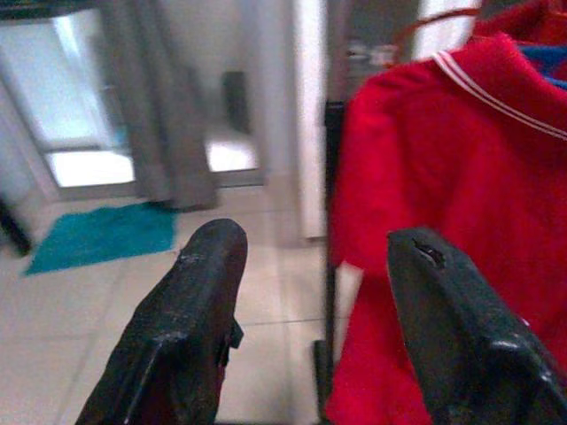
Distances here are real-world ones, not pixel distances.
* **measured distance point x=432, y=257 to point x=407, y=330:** 2 centimeters.
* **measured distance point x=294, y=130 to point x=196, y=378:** 101 centimeters.
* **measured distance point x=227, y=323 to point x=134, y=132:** 120 centimeters.
